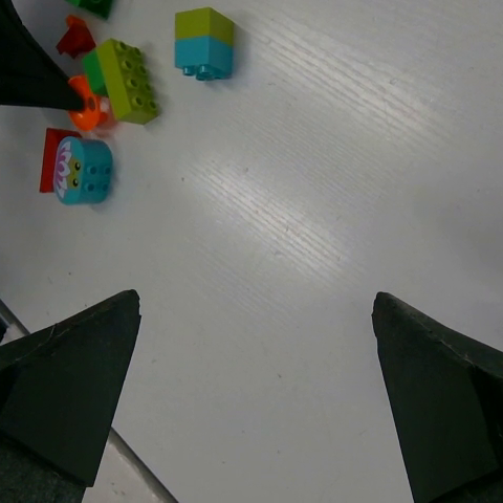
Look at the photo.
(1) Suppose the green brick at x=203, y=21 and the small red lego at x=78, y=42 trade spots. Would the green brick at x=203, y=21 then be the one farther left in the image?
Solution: yes
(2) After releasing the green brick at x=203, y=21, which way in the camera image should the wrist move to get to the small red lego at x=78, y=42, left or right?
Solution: left
